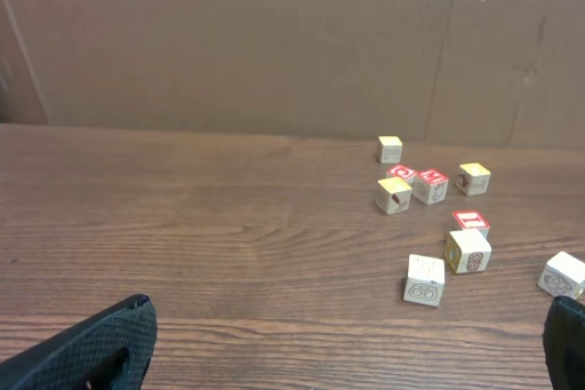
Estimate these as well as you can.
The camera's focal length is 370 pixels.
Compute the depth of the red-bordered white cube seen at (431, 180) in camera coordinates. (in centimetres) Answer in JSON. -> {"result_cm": 44.7}
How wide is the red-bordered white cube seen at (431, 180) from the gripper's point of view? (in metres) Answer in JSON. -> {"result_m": 0.039}
